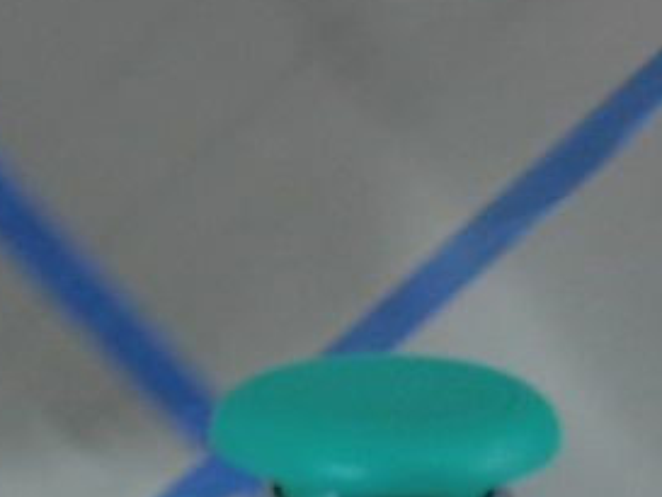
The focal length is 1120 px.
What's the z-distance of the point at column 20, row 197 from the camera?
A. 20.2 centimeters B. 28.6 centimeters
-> A. 20.2 centimeters
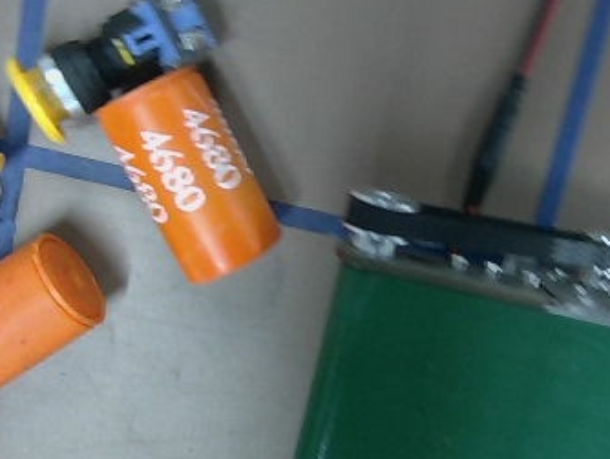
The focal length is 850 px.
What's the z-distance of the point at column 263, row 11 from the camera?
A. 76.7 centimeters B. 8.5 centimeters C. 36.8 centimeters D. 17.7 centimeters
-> C. 36.8 centimeters
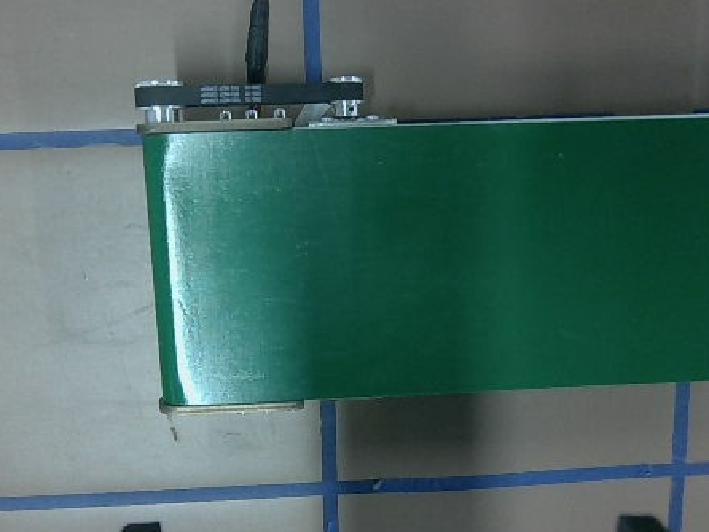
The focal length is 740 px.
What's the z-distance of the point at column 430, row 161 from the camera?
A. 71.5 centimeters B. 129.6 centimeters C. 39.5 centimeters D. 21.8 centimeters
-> C. 39.5 centimeters
